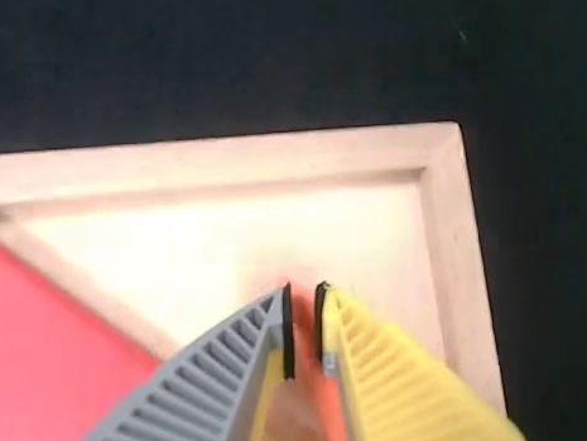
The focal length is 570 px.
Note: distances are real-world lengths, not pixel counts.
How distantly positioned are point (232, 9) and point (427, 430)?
0.093 metres

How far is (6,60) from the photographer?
118mm

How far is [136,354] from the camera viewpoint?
0.119 meters

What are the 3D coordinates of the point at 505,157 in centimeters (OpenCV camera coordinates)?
(5.0, -1.5, 13.2)

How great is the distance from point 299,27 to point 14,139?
63 mm

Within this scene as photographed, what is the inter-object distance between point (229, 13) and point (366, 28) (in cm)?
3.1

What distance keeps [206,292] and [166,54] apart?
0.167 feet

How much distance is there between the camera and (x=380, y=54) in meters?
0.129

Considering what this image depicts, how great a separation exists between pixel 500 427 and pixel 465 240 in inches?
1.93

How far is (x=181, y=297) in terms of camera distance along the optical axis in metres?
0.122

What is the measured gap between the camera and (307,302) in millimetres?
126

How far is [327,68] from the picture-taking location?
127 millimetres

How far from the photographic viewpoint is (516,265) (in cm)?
13.1

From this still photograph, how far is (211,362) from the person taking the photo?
0.333ft

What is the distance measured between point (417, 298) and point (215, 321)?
0.044 m

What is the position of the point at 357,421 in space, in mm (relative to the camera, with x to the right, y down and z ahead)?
(10, 32, 92)

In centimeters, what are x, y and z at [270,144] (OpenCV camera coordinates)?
(-0.5, -1.6, 12.0)

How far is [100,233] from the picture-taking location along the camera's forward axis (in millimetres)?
121
